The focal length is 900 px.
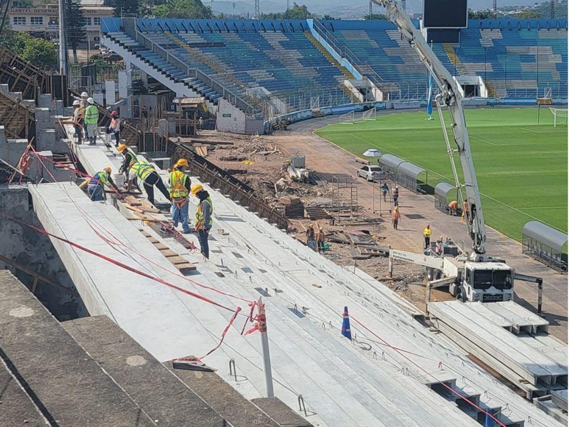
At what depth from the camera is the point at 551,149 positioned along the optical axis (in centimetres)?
5619

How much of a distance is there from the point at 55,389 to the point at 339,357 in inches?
263

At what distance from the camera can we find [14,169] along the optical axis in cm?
1905

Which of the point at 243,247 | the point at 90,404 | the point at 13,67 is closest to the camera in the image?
the point at 90,404

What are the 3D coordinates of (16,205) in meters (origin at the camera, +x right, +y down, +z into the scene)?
(-5.43, -0.17, 18.27)

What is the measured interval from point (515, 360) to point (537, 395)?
110cm

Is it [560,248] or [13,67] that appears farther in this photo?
[13,67]

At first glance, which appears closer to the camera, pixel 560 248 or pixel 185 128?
pixel 560 248

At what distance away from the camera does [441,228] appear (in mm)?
35094

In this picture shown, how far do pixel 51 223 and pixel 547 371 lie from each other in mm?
9833

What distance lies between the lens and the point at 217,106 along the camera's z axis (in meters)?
68.8

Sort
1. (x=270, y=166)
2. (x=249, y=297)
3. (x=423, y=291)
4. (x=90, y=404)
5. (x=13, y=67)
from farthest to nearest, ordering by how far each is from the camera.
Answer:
1. (x=270, y=166)
2. (x=13, y=67)
3. (x=423, y=291)
4. (x=249, y=297)
5. (x=90, y=404)

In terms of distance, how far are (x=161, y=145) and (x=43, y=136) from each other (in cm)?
1147

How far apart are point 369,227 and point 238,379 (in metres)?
26.2

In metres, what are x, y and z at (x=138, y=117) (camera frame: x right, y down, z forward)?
(-9.20, -6.03, 56.75)

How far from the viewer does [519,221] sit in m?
35.7

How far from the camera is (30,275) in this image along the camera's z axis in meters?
17.0

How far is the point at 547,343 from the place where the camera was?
63.5ft

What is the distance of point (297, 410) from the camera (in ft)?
29.0

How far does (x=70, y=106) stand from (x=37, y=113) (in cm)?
653

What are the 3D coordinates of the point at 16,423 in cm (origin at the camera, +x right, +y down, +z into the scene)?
(-146, 114, 491)

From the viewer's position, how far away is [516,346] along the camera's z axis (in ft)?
62.2

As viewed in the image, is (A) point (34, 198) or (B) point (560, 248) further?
(B) point (560, 248)
